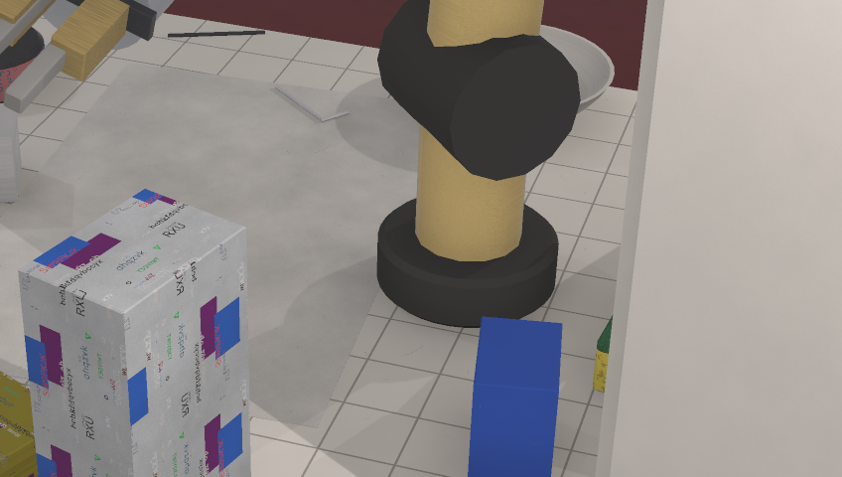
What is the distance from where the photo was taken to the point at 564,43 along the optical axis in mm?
1369

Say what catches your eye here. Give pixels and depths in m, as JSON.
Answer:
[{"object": "box", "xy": [514, 398], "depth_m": 0.937}, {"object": "hex key", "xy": [309, 109], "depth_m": 1.317}]

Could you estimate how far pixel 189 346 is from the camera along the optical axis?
2.805 ft

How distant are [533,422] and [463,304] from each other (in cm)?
15.0

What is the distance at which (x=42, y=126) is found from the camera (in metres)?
1.287

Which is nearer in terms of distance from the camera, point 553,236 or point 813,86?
point 813,86

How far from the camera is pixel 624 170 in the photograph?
1263 mm

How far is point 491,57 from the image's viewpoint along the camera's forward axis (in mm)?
1002

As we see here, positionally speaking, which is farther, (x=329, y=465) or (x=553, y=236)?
(x=553, y=236)

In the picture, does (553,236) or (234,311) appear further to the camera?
(553,236)

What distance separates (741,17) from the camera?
0.683 metres

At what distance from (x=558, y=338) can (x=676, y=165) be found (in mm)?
261

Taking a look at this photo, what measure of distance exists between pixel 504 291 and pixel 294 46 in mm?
406

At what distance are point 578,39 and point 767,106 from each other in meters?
0.673

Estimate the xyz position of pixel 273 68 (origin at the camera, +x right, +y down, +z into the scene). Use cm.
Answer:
(-11.2, -13.0, 137.8)

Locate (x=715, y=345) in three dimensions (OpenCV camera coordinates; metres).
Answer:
(0.123, 0.045, 0.759)

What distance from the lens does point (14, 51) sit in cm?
130.9

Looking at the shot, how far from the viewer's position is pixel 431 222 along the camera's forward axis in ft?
3.573
